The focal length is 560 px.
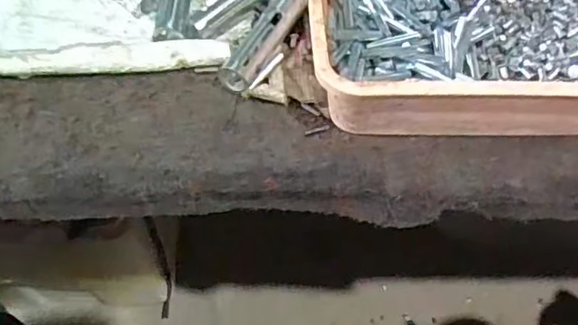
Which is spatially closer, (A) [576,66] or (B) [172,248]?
(A) [576,66]

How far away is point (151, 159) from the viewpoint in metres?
0.28

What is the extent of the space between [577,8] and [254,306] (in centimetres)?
60.9

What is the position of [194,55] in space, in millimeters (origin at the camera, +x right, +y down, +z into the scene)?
(-52, -58, 310)

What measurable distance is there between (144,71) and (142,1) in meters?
0.05

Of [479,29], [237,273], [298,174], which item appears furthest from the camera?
[237,273]

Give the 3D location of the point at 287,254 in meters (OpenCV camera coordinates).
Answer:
(-0.003, 0.136, 0.832)

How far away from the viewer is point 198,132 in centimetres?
28.6

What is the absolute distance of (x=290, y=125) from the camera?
11.42 inches

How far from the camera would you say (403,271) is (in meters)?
0.86

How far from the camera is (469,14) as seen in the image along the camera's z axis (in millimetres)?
309

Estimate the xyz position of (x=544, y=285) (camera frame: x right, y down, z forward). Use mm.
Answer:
(387, 187, 844)

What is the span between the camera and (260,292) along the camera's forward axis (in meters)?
0.82

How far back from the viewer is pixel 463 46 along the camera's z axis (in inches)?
11.74

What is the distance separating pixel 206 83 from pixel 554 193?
0.19 metres

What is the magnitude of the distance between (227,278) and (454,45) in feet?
1.99

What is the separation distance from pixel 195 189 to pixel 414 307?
0.63 metres

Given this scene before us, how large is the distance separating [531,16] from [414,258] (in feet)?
1.94

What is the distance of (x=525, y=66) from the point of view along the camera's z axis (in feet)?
0.97

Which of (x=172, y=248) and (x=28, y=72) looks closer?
(x=28, y=72)

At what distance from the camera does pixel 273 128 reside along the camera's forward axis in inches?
11.39

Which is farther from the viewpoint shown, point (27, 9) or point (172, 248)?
point (172, 248)

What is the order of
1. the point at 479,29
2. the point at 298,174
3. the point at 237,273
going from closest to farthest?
the point at 298,174
the point at 479,29
the point at 237,273
